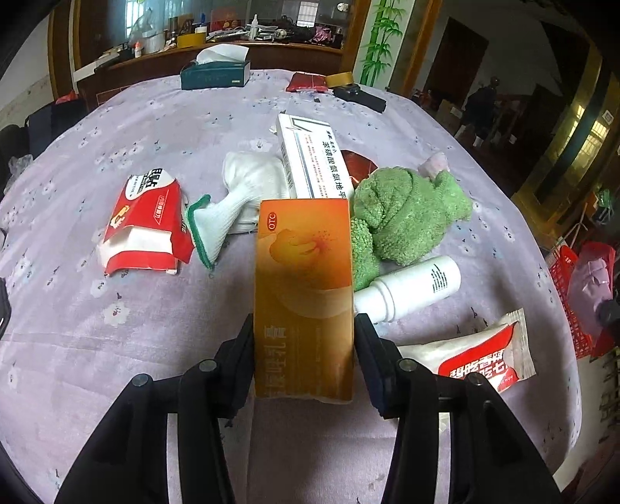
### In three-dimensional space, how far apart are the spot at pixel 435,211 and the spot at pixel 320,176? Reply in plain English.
The distance from the spot at pixel 435,211 to the spot at pixel 320,176 is 83 millimetres.

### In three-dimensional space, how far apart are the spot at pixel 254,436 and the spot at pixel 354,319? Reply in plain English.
The distance from the spot at pixel 254,436 to the spot at pixel 354,319 is 83 millimetres.

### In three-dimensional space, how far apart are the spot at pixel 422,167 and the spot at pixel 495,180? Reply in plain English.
The distance from the spot at pixel 422,167 to the spot at pixel 495,180 is 2489 millimetres.

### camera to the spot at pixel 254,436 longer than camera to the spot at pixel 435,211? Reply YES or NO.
NO

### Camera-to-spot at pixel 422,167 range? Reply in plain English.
In this image, the depth of the spot at pixel 422,167 is roughly 212 millimetres.

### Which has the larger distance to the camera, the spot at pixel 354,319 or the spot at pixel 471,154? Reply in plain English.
Looking at the spot at pixel 354,319 and the spot at pixel 471,154, the one further back is the spot at pixel 471,154.

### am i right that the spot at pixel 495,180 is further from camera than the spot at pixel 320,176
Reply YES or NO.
YES

